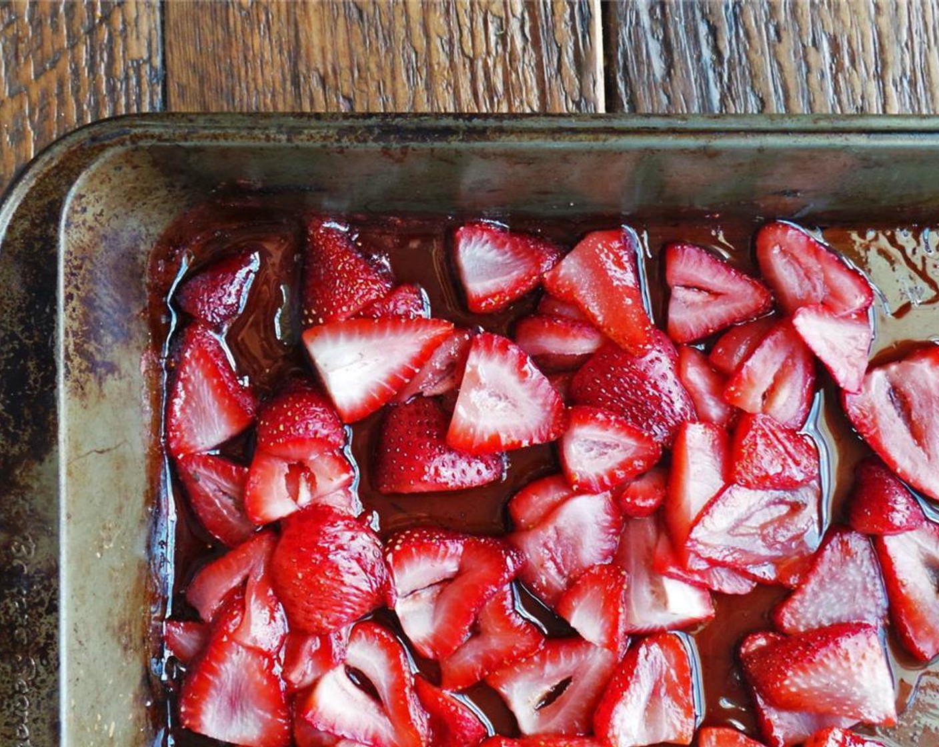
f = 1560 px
estimated width of the quartered strawberry located at (827, 673) - 2.0 cm
the quartered strawberry located at (827, 673) actual length - 3.4 cm
lens-to-quartered strawberry located at (827, 673) distance - 36.1 cm
distance between the sliced strawberry located at (371, 358) and the quartered strawberry located at (827, 673) - 12.8 cm
gripper opening for the sliced strawberry located at (371, 358) - 2.0 cm
